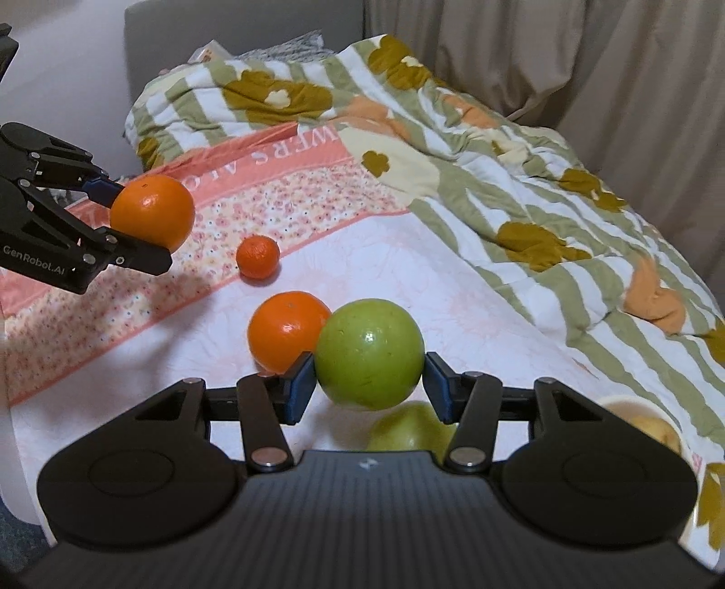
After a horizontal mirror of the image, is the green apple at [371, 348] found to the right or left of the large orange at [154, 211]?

Left.

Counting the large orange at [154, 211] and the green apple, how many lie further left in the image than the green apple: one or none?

One.

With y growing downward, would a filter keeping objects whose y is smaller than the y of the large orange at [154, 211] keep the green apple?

No.

